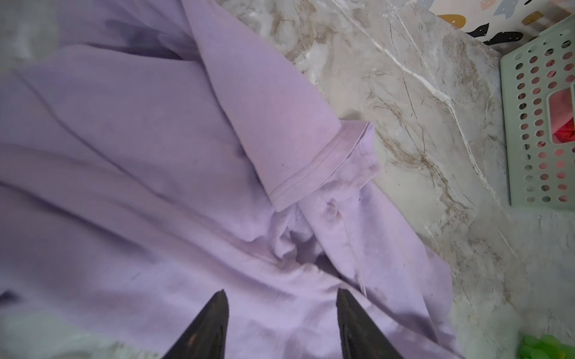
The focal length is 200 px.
Query: Determine whether pixel (360,205) is located at a distance greater than 10cm from the camera. (yes/no)
Result: Yes.
Query: What's the 3D distance pixel (66,282) to pixel (85,49)? A rough figure will do.
Result: The estimated distance from pixel (85,49) to pixel (66,282) is 14cm.
Query: Depth reading at pixel (491,48)? A rough figure will do.
Result: The camera is separated from pixel (491,48) by 33cm.
Query: how far past pixel (66,282) is pixel (95,151), depth-wise
A rough figure will do.
Result: Seen from the camera, pixel (95,151) lies further off than pixel (66,282) by about 2cm.
Query: As seen in the photo, which lies farther from the camera: pixel (365,227) or pixel (466,284)?
Result: Of pixel (365,227) and pixel (466,284), the one farther from the camera is pixel (466,284).
Query: Need depth of pixel (85,49) from the camera. A rough figure will do.
Result: From where the picture was taken, pixel (85,49) is about 14cm away.
Query: Length of the straight line joining pixel (95,151) and pixel (365,227)? A rough figure will do.
Result: Taking depth into account, pixel (95,151) and pixel (365,227) are 24cm apart.
